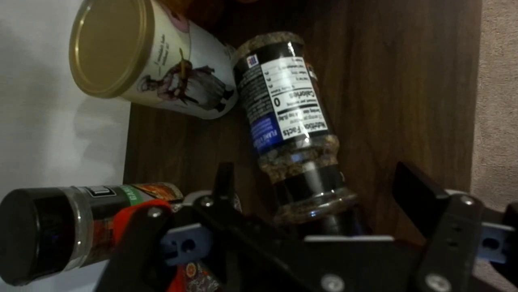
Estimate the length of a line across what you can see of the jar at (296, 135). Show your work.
Real size ≈ 4.6 cm
Edge pixels: (254, 147), (330, 126)
Apparent size = √((330 − 254)² + (147 − 126)²) = 79 px
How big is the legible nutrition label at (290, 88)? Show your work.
Real size ≈ 4.7 cm
Edge pixels: (280, 58), (305, 133)
Apparent size = √((305 − 280)² + (133 − 58)²) = 79 px
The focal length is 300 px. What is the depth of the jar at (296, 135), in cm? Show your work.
Distance = focal length × real size / apparent size = 300 × 4.6 / 79 = 17.5 cm
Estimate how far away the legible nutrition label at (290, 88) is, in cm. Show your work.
Distance = focal length × real size / apparent size = 300 × 4.7 / 79 = 17.8 cm
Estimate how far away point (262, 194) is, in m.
0.229
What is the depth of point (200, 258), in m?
0.116
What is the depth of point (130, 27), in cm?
15.9
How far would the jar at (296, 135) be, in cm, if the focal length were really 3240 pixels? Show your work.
Distance = focal length × real size / apparent size = 3240 × 4.6 / 79 = 188.7 cm
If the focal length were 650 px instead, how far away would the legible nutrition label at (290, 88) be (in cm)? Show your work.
Distance = focal length × real size / apparent size = 650 × 4.7 / 79 = 38.7 cm
